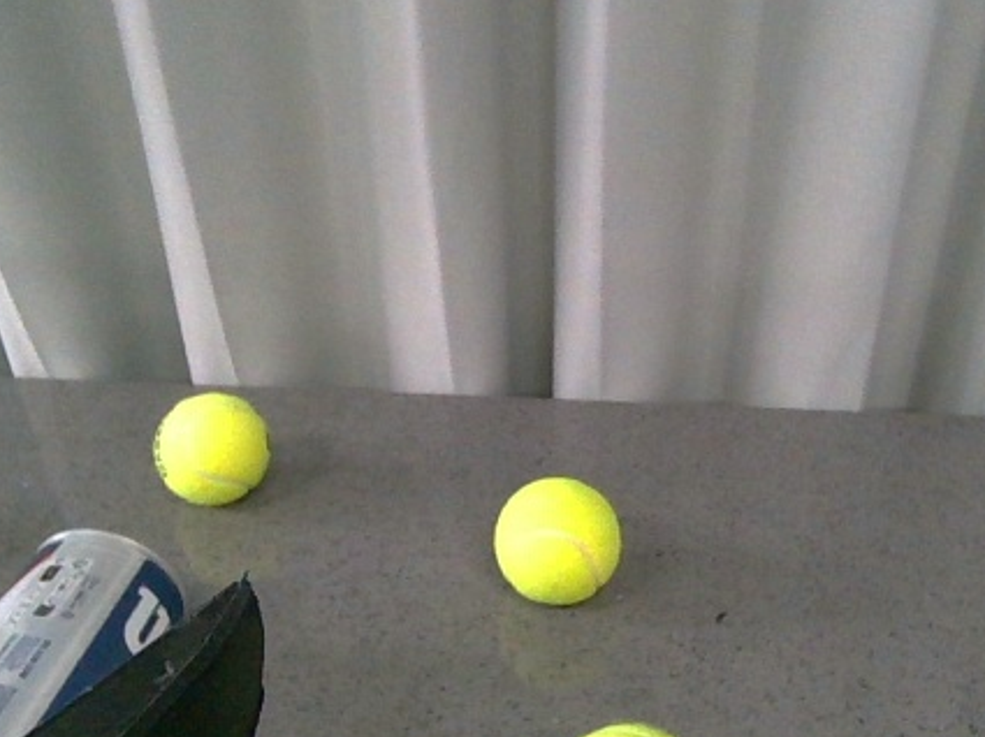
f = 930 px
- How far should the hand move laterally to line up with the tennis can @ (12, 677)? Measure in cm.
= left by 22.6
- How far should the end effector advance along its axis to be level with the tennis can @ (12, 677)? Measure in cm.
= 18.6
- To line the tool tip up with the tennis can @ (12, 677), do you move up or down in the image?
= down
